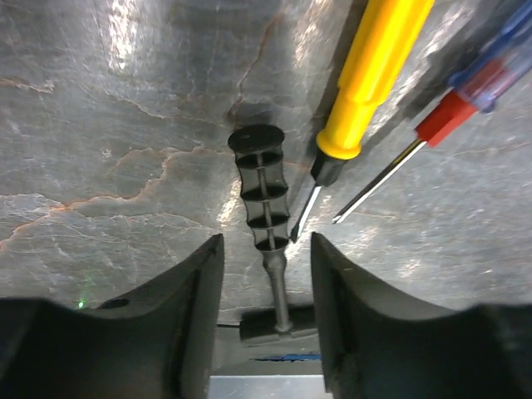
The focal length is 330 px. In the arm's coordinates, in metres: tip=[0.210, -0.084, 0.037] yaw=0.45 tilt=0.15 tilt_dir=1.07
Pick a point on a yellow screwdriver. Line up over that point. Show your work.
Yellow screwdriver: pixel (374, 75)
Where the gripper would land: (262, 219)
Error right in the image: about 0.040 m
Error up in the image: about 0.072 m
Image right, in the arm's axes = (cos(yaw), sin(yaw)) = (cos(0.45), sin(0.45)) = (0.900, 0.435)
Image up, in the arm's axes = (-sin(yaw), cos(yaw)) = (-0.435, 0.900)
Move = error right * image right + error up * image up = 0.040 * (0.900, 0.435) + 0.072 * (-0.435, 0.900) = (0.005, 0.082) m
Goal = tip + move = (0.210, -0.084) + (0.005, 0.082) = (0.215, -0.002) m
Length of the move = sqrt(0.005^2 + 0.082^2) = 0.082 m
Lined up before moving (within 0.02 m)? 0.082 >= 0.02, so no
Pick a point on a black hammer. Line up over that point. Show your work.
Black hammer: pixel (262, 191)
Where the gripper would land: (262, 219)
Error right in the image: about 0.000 m
Error up in the image: about 0.018 m
Image right, in the arm's axes = (cos(yaw), sin(yaw)) = (cos(0.45), sin(0.45)) = (0.900, 0.435)
Image up, in the arm's axes = (-sin(yaw), cos(yaw)) = (-0.435, 0.900)
Move = error right * image right + error up * image up = 0.000 * (0.900, 0.435) + 0.018 * (-0.435, 0.900) = (-0.008, 0.016) m
Goal = tip + move = (0.210, -0.084) + (-0.008, 0.016) = (0.202, -0.068) m
Length of the move = sqrt((-0.008)^2 + 0.016^2) = 0.018 m
Lined up before moving (within 0.02 m)? 0.018 < 0.02, so yes
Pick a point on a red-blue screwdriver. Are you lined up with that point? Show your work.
Red-blue screwdriver: pixel (465, 83)
Where the gripper would land: (262, 219)
Error right in the image: about 0.081 m
Error up in the image: about 0.063 m
Image right, in the arm's axes = (cos(yaw), sin(yaw)) = (cos(0.45), sin(0.45)) = (0.900, 0.435)
Image up, in the arm's axes = (-sin(yaw), cos(yaw)) = (-0.435, 0.900)
Move = error right * image right + error up * image up = 0.081 * (0.900, 0.435) + 0.063 * (-0.435, 0.900) = (0.045, 0.092) m
Goal = tip + move = (0.210, -0.084) + (0.045, 0.092) = (0.255, 0.008) m
Length of the move = sqrt(0.045^2 + 0.092^2) = 0.102 m
Lined up (within 0.02 m)? 0.102 >= 0.02, so no
